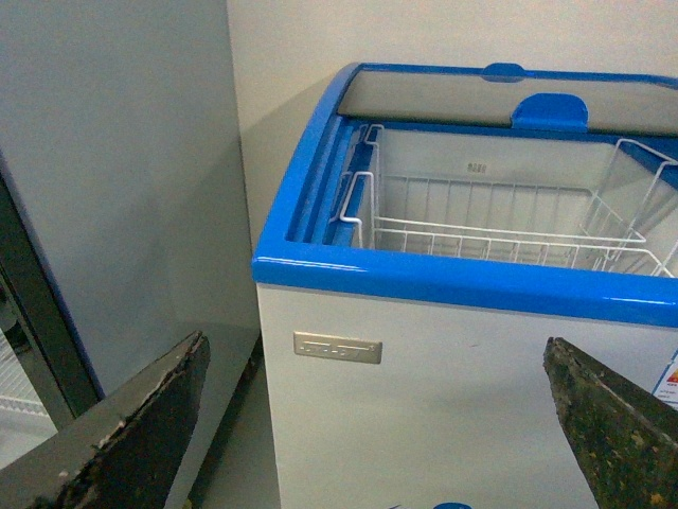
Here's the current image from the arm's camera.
What's the sideways correction so the jaws line up with the fridge at (445, 287)?
[A] left by 6 cm [B] right by 6 cm
B
With 30 cm more along my pointing direction, would I still be short of the fridge at (445, 287)?
[A] No [B] Yes
A
